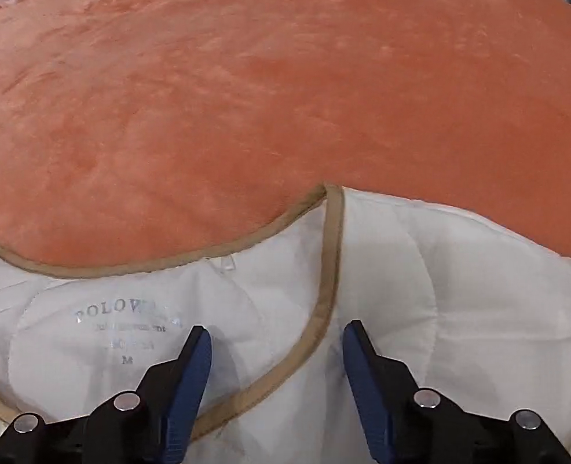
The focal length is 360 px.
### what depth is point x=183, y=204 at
156 millimeters

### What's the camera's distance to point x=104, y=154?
177 millimeters

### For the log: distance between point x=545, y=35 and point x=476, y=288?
501 millimeters

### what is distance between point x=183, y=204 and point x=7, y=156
146 millimeters

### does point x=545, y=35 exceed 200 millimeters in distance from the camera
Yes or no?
Yes

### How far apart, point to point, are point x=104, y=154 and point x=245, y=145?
80 millimeters

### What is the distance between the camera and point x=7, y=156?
180 millimeters

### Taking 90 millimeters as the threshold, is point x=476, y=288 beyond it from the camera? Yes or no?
Yes

